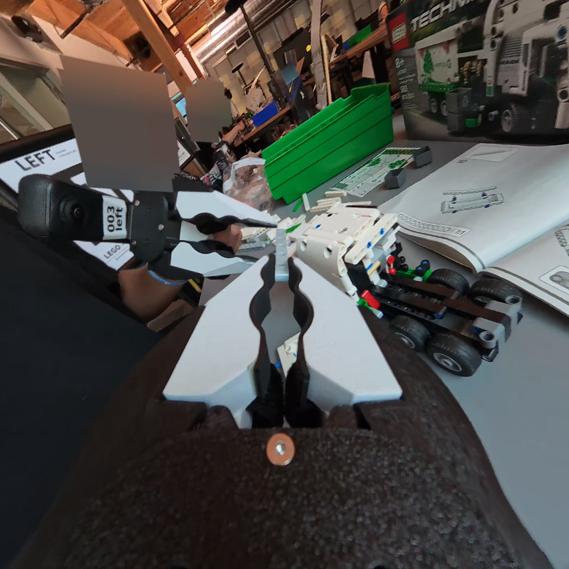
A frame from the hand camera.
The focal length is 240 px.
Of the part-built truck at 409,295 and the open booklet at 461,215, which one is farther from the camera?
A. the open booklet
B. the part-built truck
A
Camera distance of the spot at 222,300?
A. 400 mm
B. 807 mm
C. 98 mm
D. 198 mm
C
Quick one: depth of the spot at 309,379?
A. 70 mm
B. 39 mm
A
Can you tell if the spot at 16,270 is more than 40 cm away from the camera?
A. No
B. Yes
A
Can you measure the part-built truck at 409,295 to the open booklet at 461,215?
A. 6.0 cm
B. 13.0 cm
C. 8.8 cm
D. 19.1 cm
B
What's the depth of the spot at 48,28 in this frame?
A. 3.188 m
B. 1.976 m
A
